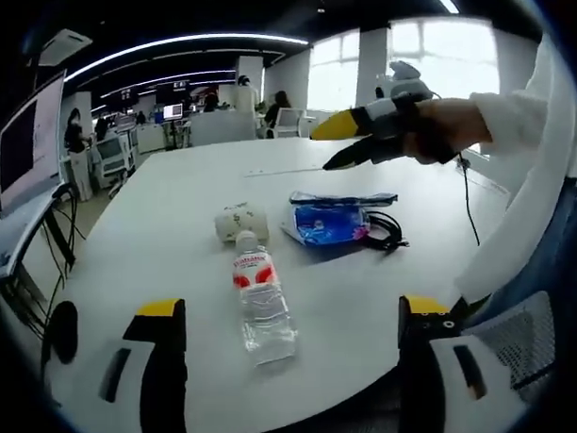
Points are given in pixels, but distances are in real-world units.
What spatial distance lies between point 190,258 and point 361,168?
2.153ft

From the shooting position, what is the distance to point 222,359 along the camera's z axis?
0.158 meters

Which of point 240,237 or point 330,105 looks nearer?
point 240,237

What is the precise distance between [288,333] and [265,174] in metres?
0.500

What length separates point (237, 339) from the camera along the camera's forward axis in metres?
0.183

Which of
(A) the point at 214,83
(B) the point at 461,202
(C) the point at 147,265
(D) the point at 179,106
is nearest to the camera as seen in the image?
(C) the point at 147,265

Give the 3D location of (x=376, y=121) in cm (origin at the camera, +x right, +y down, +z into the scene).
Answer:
(9.1, -9.9, 17.5)

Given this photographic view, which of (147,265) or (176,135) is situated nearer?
(147,265)

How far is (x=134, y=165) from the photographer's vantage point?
262.6 centimetres

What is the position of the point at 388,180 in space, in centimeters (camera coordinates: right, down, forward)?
(35.0, -12.4, 62.3)

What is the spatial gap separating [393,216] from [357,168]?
343 millimetres

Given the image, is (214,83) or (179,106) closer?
(179,106)

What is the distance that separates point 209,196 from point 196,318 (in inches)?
12.92

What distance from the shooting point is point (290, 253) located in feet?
1.009

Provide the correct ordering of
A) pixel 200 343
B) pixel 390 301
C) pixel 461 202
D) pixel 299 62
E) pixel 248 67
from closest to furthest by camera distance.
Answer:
pixel 200 343
pixel 390 301
pixel 461 202
pixel 299 62
pixel 248 67

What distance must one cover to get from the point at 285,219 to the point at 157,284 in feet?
0.854

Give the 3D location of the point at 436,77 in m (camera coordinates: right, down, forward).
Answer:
(1.808, -1.695, 1.461)

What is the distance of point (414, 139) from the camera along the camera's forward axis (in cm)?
19.5

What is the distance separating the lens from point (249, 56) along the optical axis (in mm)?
4299

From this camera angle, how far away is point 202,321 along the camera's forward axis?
0.643 ft

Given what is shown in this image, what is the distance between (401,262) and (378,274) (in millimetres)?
56

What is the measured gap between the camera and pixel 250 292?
181 mm

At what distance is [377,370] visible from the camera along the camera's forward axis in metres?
0.146
